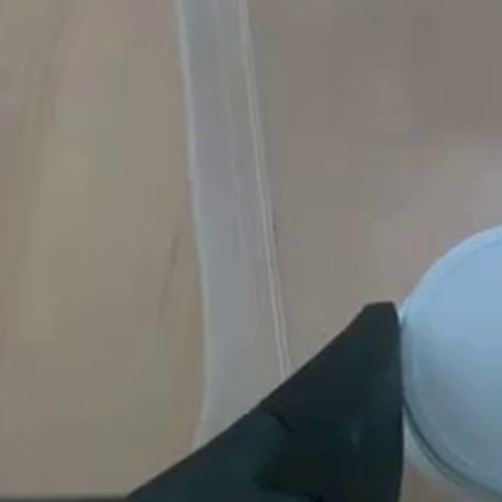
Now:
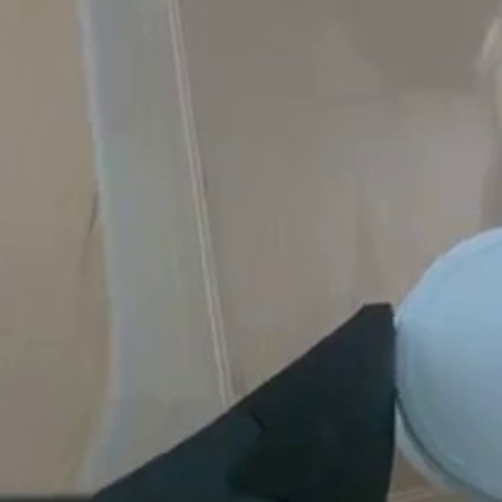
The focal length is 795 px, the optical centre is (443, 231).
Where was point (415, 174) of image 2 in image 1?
[462, 213]
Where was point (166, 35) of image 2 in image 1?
[243, 86]
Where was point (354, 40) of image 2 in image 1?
[409, 92]
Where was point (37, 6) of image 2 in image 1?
[132, 60]
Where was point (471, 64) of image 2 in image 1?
out of view
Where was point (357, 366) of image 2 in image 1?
on the gripper
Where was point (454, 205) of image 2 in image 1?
hidden
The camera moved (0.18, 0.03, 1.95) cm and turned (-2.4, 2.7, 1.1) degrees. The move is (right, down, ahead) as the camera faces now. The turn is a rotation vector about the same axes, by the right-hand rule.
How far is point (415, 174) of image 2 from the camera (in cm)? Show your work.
In image 1: (462, 213)
Lens distortion: small
Corrected for the turn = (462, 213) rotated by (2.4, -2.7, -1.1) degrees = (424, 180)
Disparity in x = 424 - 415 = 9 px, too small to triangulate
Depth ≈ 18.7 cm
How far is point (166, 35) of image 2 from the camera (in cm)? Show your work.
In image 1: (243, 86)
Lens distortion: small
Corrected for the turn = (243, 86) rotated by (2.4, -2.7, -1.1) degrees = (198, 53)
Disparity in x = 198 - 166 = 32 px
Pixels from centre = 198 - 443 = -245 px
Depth = (focal length * move right - pixels from centre * move ahead) / disparity = (795 * 0.18 - (-245) * 1.95) / 32 = (143.1 - (-477.75)) / 32 = 620.85 / 32 = 19.4 cm
